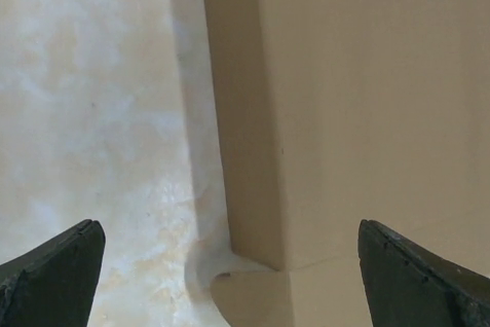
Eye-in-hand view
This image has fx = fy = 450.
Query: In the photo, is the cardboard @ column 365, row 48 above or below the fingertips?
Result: above
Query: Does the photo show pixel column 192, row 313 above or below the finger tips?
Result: below
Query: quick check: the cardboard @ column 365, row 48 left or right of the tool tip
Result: right
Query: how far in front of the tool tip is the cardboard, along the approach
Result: 156 mm
